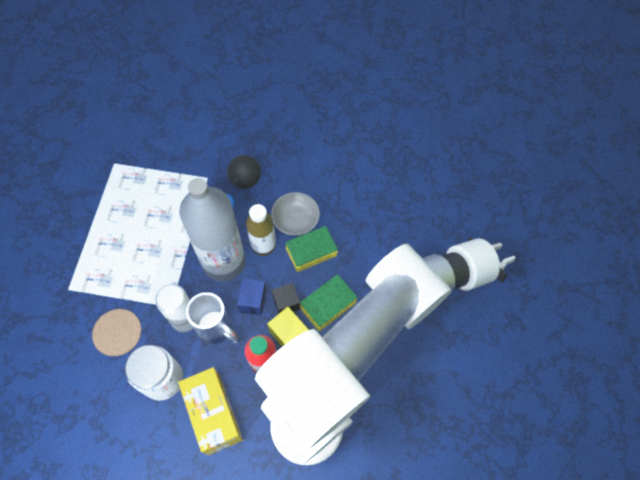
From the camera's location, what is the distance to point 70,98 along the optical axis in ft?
4.404

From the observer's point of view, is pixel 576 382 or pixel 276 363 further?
pixel 576 382

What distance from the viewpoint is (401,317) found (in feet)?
2.813

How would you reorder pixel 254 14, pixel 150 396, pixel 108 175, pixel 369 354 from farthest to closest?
pixel 254 14 → pixel 108 175 → pixel 150 396 → pixel 369 354

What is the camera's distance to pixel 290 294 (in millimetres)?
1110

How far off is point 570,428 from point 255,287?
0.638 m

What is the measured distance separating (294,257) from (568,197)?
0.615 m

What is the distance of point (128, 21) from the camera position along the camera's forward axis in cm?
144.2

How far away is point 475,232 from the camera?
4.001 feet

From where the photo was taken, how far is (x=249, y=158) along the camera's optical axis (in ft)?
3.962

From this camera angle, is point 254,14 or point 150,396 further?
point 254,14

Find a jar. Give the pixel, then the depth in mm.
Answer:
(153, 372), 971 mm

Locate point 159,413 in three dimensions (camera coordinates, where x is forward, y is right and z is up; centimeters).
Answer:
(105.7, -29.4, -31.7)

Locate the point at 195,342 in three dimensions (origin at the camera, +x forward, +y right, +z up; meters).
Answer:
(1.112, -0.240, -0.197)

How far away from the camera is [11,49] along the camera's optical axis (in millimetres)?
1399

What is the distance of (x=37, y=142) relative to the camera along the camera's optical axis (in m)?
1.291

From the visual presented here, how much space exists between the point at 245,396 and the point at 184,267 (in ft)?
0.953

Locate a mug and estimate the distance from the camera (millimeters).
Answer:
(207,315), 1130 millimeters

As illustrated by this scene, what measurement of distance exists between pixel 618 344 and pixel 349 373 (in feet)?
2.279
